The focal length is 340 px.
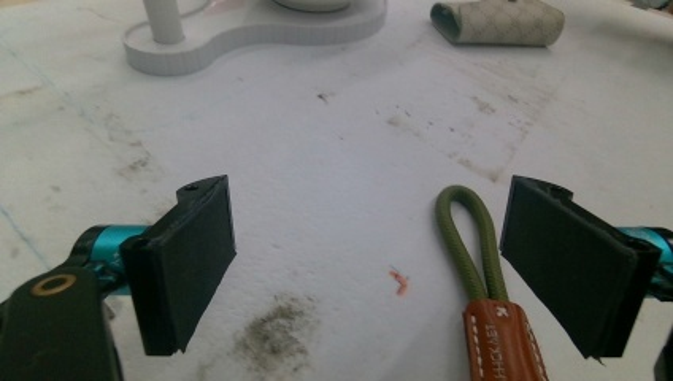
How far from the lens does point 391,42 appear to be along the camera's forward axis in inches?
12.02

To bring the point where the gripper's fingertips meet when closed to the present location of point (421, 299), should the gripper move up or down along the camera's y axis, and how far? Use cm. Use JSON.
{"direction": "down", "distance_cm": 3.8}

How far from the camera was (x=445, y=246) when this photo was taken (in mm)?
158

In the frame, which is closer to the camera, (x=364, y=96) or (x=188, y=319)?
(x=188, y=319)

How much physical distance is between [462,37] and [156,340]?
0.321 metres

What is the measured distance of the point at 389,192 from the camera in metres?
0.178

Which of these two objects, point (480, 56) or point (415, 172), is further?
point (480, 56)

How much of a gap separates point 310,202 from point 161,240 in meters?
0.103

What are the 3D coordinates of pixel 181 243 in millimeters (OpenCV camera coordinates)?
(-33, 12, 74)

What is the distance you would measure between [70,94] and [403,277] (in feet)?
0.712

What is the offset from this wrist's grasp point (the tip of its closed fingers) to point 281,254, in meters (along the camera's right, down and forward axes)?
(-0.033, 0.021, 0.033)

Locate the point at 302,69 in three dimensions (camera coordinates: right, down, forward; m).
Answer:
(-0.024, -0.089, 0.255)

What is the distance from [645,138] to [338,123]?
22.1 cm

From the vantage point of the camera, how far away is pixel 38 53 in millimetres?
230

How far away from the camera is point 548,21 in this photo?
1.029ft

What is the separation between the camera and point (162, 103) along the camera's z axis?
20.7cm

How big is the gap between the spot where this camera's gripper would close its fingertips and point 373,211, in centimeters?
5.6

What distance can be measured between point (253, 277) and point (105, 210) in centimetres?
7.4

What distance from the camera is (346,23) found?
0.946ft

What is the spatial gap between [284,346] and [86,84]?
20.3 cm

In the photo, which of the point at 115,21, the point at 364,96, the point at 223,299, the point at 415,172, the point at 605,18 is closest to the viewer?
the point at 223,299

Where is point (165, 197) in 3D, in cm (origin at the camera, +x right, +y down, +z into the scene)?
(-7.8, 0.4, 15.8)

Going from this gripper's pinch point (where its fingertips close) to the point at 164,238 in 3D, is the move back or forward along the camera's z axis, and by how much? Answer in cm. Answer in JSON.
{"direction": "back", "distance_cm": 4.5}

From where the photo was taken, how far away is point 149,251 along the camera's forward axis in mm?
64

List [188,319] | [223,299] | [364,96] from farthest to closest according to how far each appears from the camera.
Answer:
[364,96] → [223,299] → [188,319]

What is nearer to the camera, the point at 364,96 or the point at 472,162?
the point at 472,162

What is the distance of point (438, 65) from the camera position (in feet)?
0.935
